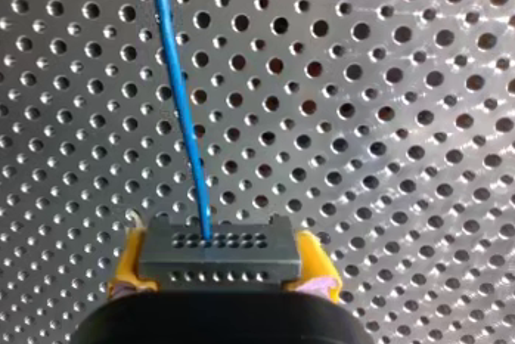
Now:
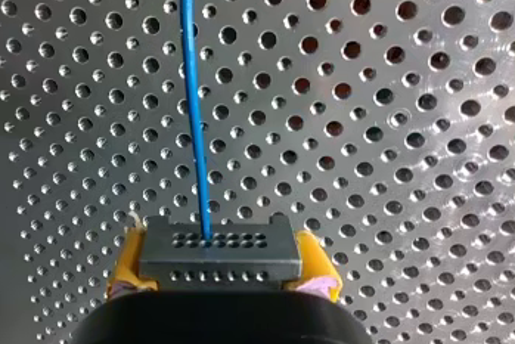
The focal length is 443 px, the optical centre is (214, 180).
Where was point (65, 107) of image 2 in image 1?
[48, 132]
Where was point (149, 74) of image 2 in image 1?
[129, 98]
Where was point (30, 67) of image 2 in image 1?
[12, 96]
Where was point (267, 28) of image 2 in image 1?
[237, 52]
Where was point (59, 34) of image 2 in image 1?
[40, 64]
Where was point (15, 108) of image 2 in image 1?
out of view
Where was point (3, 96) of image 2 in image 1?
out of view
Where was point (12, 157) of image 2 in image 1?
out of view
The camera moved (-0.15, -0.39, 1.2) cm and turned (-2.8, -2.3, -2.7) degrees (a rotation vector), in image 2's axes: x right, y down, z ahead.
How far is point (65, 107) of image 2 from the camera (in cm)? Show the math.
Same point in image 1: (48, 132)
Lens distortion: small
Corrected for the turn = (48, 132) rotated by (2.8, 2.3, 2.7) degrees = (70, 103)
Parallax in x = 70 - 65 = 5 px, too small to triangulate
Depth ~ 26.1 cm
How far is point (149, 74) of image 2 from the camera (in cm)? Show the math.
Same point in image 1: (129, 98)
Lens distortion: small
Corrected for the turn = (129, 98) rotated by (2.8, 2.3, 2.7) degrees = (151, 72)
Parallax in x = 151 - 149 = 2 px, too small to triangulate
Depth ~ 24.0 cm
